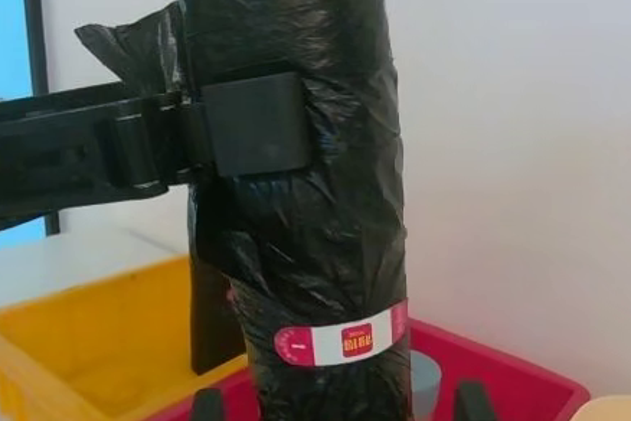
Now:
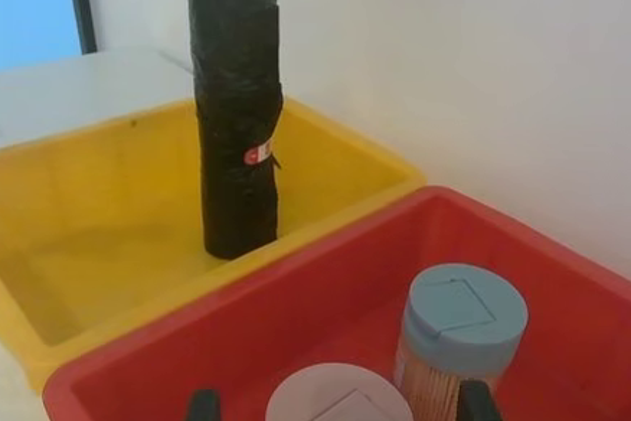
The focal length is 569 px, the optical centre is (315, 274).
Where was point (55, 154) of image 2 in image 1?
[73, 302]
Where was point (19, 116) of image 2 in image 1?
[13, 283]
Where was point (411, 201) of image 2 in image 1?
hidden
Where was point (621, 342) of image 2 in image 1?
[509, 395]
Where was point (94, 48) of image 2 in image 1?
[57, 230]
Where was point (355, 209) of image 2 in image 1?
hidden
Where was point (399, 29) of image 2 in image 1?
hidden
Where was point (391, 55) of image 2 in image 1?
hidden
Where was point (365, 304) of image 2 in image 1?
hidden
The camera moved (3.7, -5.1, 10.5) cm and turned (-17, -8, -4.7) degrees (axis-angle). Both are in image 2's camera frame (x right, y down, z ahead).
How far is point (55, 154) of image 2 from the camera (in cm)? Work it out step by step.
In image 1: (73, 302)
Lens distortion: small
With the camera's turn undone = (73, 302) rotated by (17, 8, 4.7) degrees = (161, 116)
Shift in x = 161 − 55 = 106 px
Pixels from centre = 161 − 315 = -154 px
Depth = (focal length × move right − pixels from centre × move ahead) / shift = (569 × 3.7 − (-154) × 10.5) / 106 = (2105.3 − (-1617)) / 106 = 3722.3 / 106 = 35.1 cm
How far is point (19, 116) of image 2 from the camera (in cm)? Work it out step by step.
In image 1: (13, 283)
Lens distortion: small
With the camera's turn undone = (13, 283) rotated by (17, 8, 4.7) degrees = (105, 93)
Shift in x = 105 − 19 = 86 px
Pixels from centre = 105 − 315 = -210 px
Depth = (focal length × move right − pixels from centre × move ahead) / shift = (569 × 3.7 − (-210) × 10.5) / 86 = (2105.3 − (-2205)) / 86 = 4310.3 / 86 = 50.1 cm
